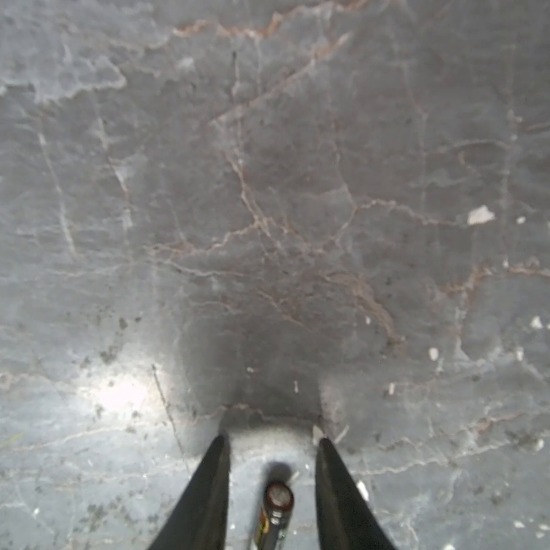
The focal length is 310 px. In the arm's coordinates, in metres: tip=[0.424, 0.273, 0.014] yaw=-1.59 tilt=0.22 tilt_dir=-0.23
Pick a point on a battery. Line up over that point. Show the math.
Battery: at (276, 508)
Where the gripper would land: (270, 445)
Gap right in the picture ≈ 0.002 m
Gap up in the picture ≈ -0.017 m
Picture right, in the arm's axes = (cos(yaw), sin(yaw)) = (cos(-1.59), sin(-1.59)) = (-0.019, -1.000)
Picture up, in the arm's axes = (-sin(yaw), cos(yaw)) = (1.000, -0.019)
Move = gap right × picture right + gap up × picture up = 0.002 × (-0.019, -1.000) + (-0.017) × (1.000, -0.019) = (-0.017, -0.002) m
Target = tip + move = (0.424, 0.273) + (-0.017, -0.002) = (0.407, 0.271) m
Distance to move = √((-0.017)² + (-0.002)²) = 0.017 m
Lined up already (within 0.02 m)? 0.017 < 0.02, so yes
